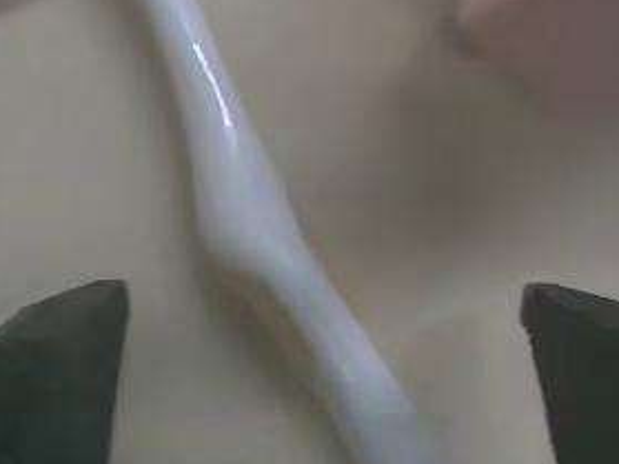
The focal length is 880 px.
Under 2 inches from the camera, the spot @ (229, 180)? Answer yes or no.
no
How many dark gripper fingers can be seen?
Two
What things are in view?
A long, shiny white object on a pale surface, part of a pinkish object at the top right, and the dark gripper fingers.
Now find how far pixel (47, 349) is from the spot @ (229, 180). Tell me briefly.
That's roughly 1.4 inches.
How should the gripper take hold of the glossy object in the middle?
Across its narrow width, gently
